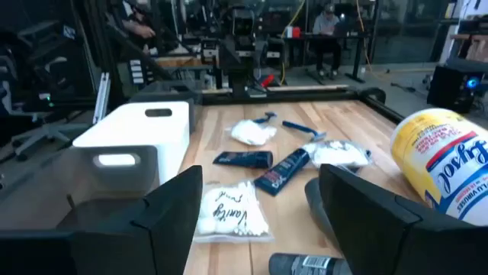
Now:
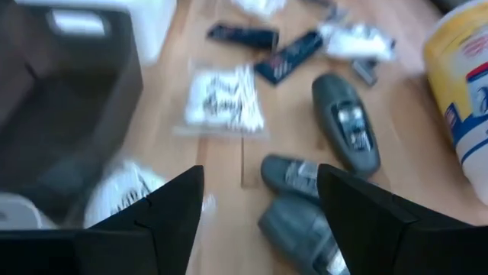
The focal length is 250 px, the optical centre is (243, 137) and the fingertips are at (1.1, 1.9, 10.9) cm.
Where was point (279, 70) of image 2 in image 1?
[276, 181]
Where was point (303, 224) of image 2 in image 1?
out of view
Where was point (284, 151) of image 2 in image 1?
[288, 251]
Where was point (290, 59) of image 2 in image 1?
[284, 173]
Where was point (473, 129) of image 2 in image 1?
[449, 207]
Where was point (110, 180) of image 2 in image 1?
out of view
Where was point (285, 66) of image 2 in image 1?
[280, 178]
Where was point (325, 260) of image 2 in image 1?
out of view
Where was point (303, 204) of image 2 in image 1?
out of view
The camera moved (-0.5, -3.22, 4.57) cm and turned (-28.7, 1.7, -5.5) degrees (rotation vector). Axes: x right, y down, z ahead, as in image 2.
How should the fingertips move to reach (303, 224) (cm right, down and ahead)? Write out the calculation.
In image 1: out of view, so can't triangulate
Estimated depth ≈ 17.3 cm
Right of the camera = (x - centre x) × depth / focal length = (303 - 243) × 17.3 / 250 = 4.2 cm
Down from the camera = (y - centre y) × depth / focal length = (224 - 137) × 17.3 / 250 = 6.0 cm
Offset = (right, down, depth) - fingertips = (4.2, 6.0, 17.3) - (1.1, 1.9, 10.9) = (3.1, 4.1, 6.4) cm
Would closing now pinch that exact spot? no
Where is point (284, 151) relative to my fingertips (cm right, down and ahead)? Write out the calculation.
In image 1: (288, 251)
Lens distortion: small
Corrected for the turn = (288, 251) rotated by (28.7, -1.7, 5.5) degrees = (272, 122)
Disparity in y = 122 - 151 = -29 px
Pixels from centre = 122 - 137 = -15 px
Depth = (focal length × move down - pixels from centre × move ahead) / disparity = (250 × (-3.22) - (-15) × 4.57) / (-29) = (-805 - (-68.55)) / (-29) = -736.45 / (-29) = 25.4 cm
Right of the camera = (x - centre x) × depth / focal length = (284 - 243) × 25.4 / 250 = 4.2 cm
Down from the camera = (y - centre y) × depth / focal length = (151 - 137) × 25.4 / 250 = 1.4 cm
Offset = (right, down, depth) - fingertips = (4.2, 1.4, 25.4) - (1.1, 1.9, 10.9) = (3.1, -0.5, 14.5) cm
Would closing now pinch that exact spot? no
